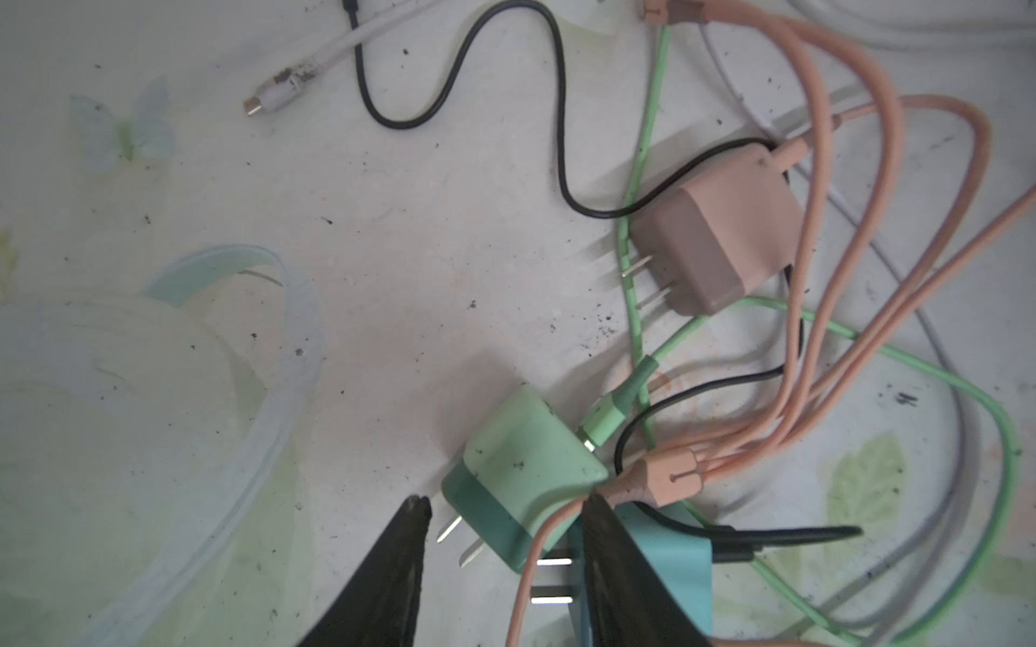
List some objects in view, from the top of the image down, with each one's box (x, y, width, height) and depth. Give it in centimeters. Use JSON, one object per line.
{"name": "white cable", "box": [244, 0, 199, 116], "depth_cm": 14.5}
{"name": "pink cable", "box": [703, 19, 202, 460], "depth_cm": 14.6}
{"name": "green cable", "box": [617, 26, 54, 416], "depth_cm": 14.6}
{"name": "pink charger", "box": [631, 144, 172, 172], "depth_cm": 12.1}
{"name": "white cable", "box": [63, 245, 260, 402], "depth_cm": 14.7}
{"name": "green charger", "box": [441, 384, 168, 189], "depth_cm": 12.1}
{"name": "blue charger", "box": [567, 504, 146, 143], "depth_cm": 12.1}

